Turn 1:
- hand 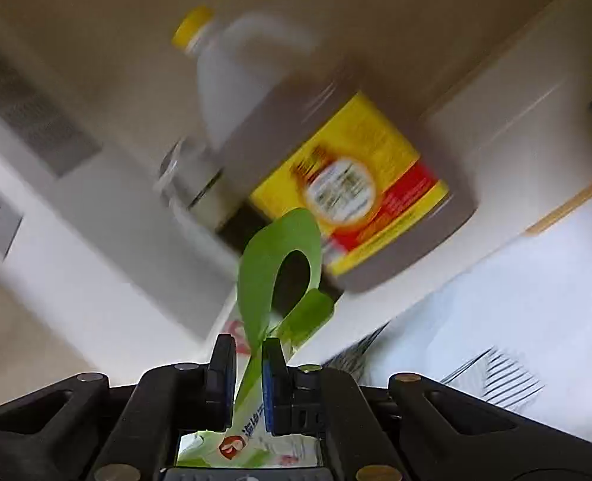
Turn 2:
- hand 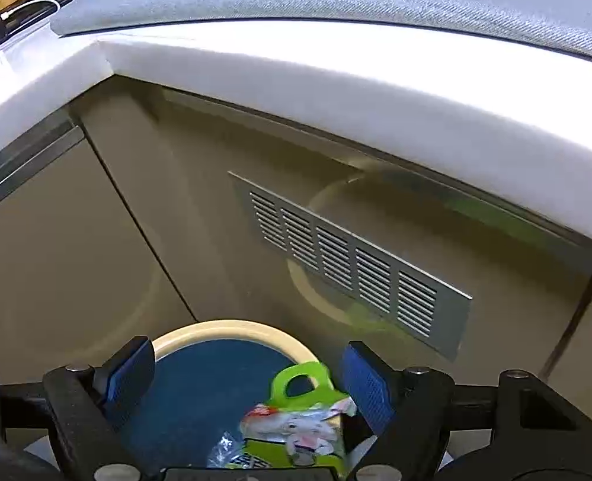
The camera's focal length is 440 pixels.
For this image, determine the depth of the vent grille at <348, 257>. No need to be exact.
~345 millimetres

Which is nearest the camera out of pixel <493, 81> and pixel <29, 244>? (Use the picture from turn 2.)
Pixel <493, 81>

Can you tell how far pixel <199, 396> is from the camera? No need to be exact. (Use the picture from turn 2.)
~508 millimetres

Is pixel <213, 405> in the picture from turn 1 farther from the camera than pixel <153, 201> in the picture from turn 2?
Nope

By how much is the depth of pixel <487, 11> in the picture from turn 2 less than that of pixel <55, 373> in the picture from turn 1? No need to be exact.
238 millimetres

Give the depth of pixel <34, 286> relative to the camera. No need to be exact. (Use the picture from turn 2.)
~377 millimetres

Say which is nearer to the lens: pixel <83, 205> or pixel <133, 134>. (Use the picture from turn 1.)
Pixel <83, 205>

